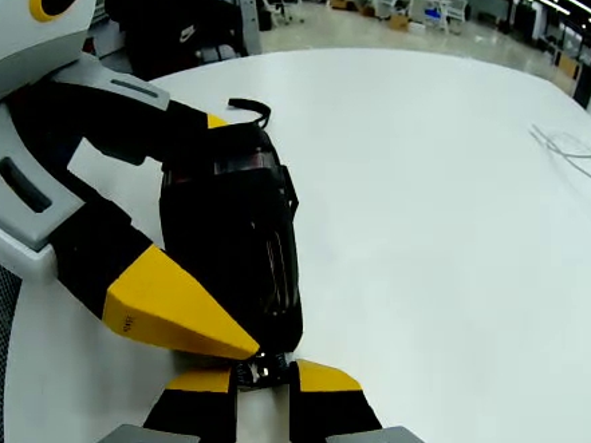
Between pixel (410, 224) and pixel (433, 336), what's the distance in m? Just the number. 0.07
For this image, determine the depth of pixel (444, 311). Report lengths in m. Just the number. 0.14
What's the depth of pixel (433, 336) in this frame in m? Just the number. 0.13
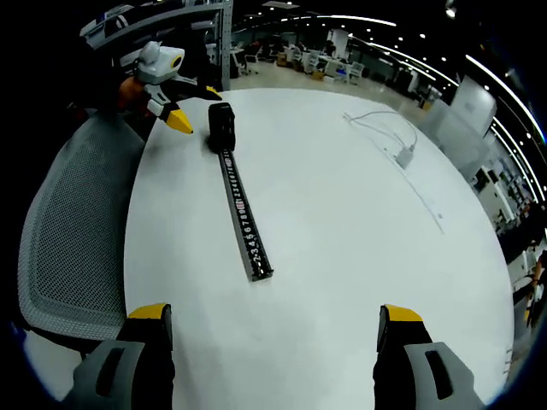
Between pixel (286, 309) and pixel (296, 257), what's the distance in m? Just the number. 0.06
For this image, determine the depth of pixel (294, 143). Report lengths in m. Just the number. 0.34
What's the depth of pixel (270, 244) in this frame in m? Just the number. 0.22
